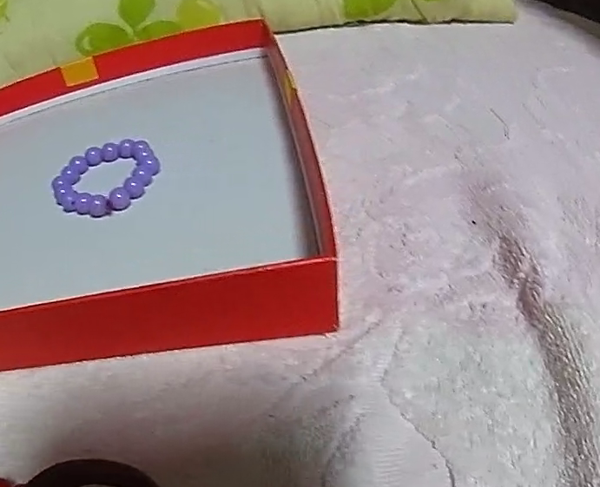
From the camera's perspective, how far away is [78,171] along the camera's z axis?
10.05 inches

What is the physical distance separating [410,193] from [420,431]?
121 mm

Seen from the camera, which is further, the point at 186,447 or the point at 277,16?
the point at 277,16

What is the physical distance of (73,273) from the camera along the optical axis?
0.653 ft

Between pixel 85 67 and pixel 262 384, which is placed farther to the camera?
pixel 85 67

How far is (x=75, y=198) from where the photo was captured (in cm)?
23.1

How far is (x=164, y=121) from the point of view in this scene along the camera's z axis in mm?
295

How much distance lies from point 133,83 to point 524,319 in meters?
0.30

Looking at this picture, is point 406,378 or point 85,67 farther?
point 85,67

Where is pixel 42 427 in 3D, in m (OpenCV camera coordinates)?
(-0.080, 0.056, 0.145)

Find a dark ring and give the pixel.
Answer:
[67,483]

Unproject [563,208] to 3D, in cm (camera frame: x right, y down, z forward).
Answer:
(11.8, -2.1, 21.8)

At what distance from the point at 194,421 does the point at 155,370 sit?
25 mm

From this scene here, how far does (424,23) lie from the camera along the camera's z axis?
0.43 meters

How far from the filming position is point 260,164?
24.7 cm

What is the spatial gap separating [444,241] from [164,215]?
11.5cm

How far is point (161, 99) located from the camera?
0.32 m

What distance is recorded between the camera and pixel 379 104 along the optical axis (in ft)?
1.00
